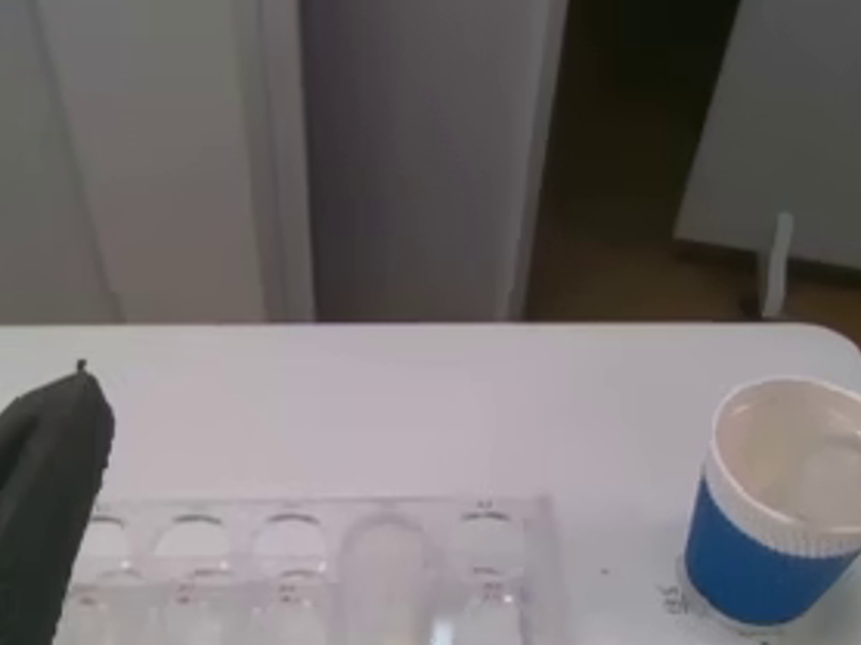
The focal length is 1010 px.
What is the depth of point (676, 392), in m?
0.511
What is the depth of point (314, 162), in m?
1.281
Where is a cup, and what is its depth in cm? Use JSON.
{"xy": [791, 513], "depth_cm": 37.4}
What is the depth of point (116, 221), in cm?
127.8
